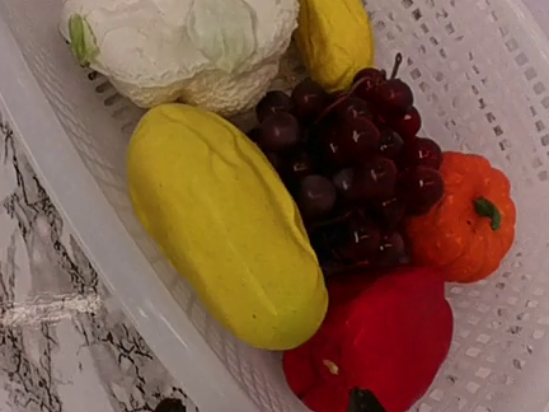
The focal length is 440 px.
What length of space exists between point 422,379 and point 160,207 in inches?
5.42

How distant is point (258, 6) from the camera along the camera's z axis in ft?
0.561

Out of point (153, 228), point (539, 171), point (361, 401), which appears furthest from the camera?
point (539, 171)

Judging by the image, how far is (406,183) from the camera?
0.203 meters

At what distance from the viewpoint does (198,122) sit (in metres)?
0.167

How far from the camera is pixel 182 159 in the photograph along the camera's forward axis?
0.495 feet

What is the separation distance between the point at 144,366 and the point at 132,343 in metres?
0.013

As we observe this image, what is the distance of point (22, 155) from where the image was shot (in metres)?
0.208

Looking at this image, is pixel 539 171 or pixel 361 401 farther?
pixel 539 171

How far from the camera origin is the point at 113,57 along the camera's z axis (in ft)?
0.558

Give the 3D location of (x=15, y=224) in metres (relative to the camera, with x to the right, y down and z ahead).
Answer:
(-0.134, 0.010, 0.200)

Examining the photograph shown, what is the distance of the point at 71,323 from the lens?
0.201m

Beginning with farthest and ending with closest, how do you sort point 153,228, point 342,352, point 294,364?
point 294,364 > point 342,352 > point 153,228

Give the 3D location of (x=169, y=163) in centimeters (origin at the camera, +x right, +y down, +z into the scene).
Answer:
(-3.7, -1.5, 15.1)

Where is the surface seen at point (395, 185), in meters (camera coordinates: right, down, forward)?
(0.058, -0.010, 0.203)

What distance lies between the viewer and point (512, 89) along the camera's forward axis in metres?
0.240

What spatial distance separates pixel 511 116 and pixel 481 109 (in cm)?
2.2

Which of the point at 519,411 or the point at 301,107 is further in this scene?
the point at 301,107

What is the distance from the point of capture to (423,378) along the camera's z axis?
184mm

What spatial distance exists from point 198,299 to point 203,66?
94mm

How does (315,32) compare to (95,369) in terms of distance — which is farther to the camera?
(315,32)

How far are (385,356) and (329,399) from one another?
1.43 inches

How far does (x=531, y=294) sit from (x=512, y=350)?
1.70 inches
